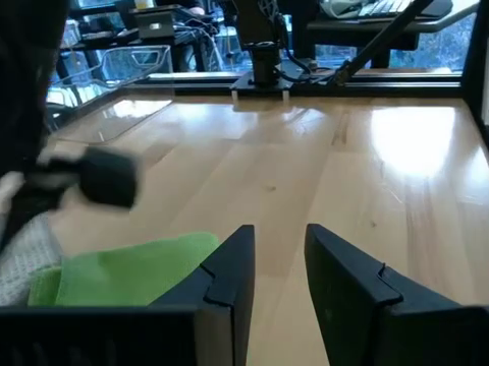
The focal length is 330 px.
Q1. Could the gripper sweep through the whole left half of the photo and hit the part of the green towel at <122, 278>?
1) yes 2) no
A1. 1

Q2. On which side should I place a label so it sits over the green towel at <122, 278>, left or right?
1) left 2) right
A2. 1

